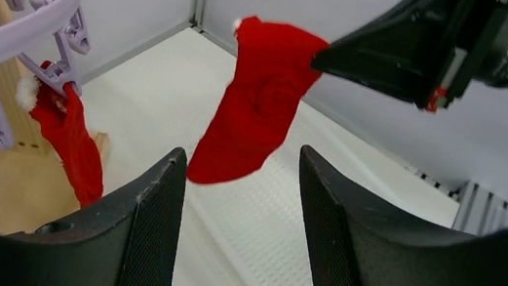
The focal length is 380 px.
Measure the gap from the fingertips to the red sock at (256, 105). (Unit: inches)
6.3 inches.
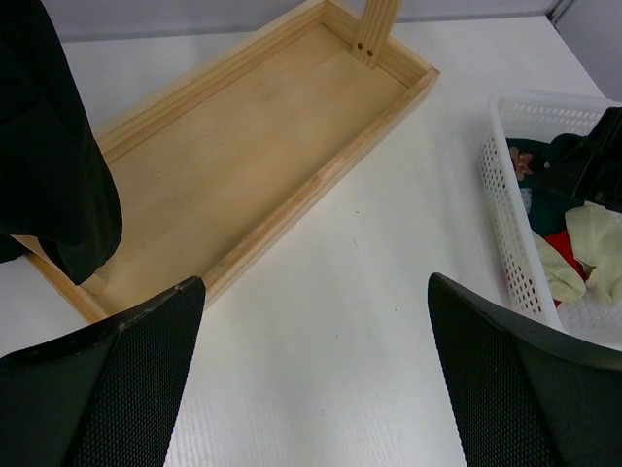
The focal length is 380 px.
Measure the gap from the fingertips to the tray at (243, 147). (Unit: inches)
16.0 inches.
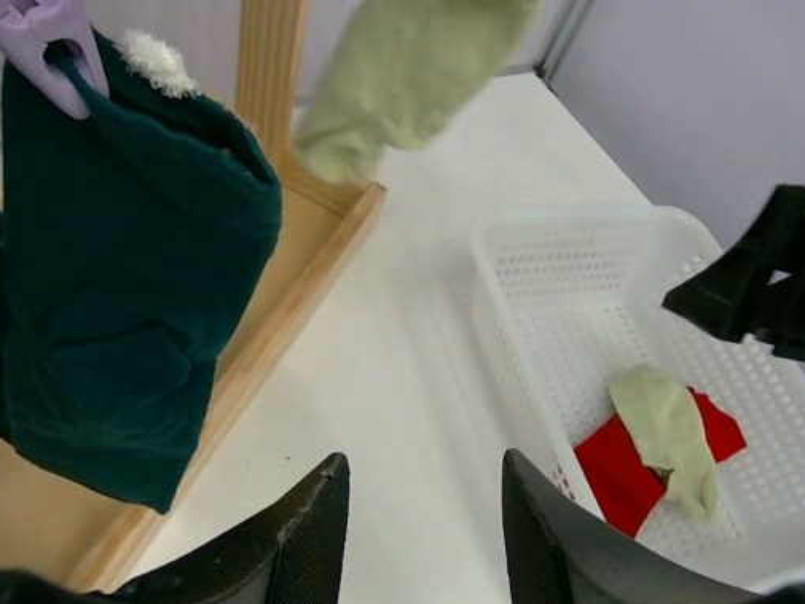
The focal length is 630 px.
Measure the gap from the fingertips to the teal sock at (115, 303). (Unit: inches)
4.4 inches.
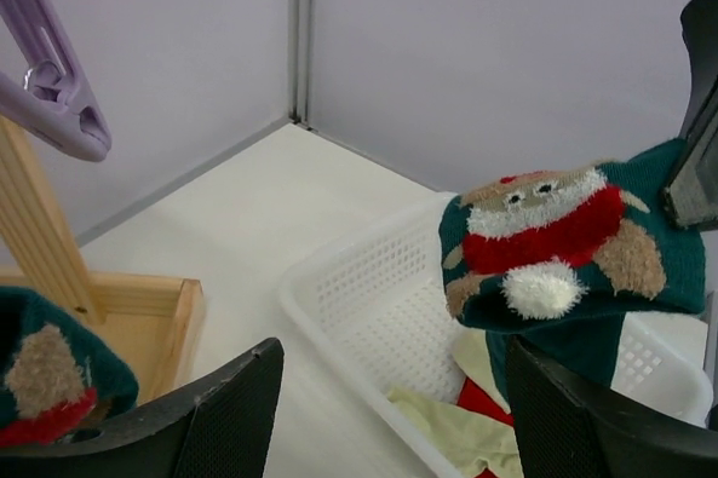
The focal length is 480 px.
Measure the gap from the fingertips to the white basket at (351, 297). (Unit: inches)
14.4 inches.
